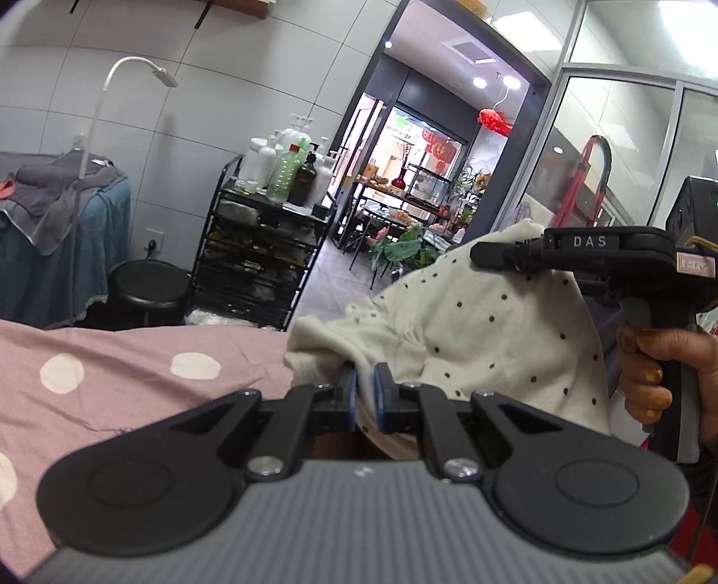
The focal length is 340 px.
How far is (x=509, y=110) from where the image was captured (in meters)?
3.317

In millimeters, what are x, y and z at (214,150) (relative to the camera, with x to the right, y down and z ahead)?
(-583, -548, 1150)

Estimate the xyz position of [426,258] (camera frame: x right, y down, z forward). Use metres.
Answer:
(0.493, -0.221, 2.443)

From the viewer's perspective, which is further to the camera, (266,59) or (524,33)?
(524,33)

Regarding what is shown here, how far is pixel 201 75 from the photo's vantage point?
3.234ft

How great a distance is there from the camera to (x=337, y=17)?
1.016m

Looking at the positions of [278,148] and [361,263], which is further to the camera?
[361,263]

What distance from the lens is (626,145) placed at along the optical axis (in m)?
1.631

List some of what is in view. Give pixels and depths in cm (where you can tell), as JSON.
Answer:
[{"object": "cream dotted garment", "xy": [471, 328]}, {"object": "pink bed cover", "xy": [135, 360], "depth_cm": 33.4}]

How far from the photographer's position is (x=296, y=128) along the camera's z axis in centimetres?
108.9

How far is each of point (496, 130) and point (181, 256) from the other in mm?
2851

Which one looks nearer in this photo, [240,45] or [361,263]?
[240,45]

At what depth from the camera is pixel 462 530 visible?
0.136 ft

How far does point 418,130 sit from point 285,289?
4182mm

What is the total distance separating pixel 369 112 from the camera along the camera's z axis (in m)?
4.207

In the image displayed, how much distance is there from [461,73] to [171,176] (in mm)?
3548

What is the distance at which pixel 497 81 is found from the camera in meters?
2.999

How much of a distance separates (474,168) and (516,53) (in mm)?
3155
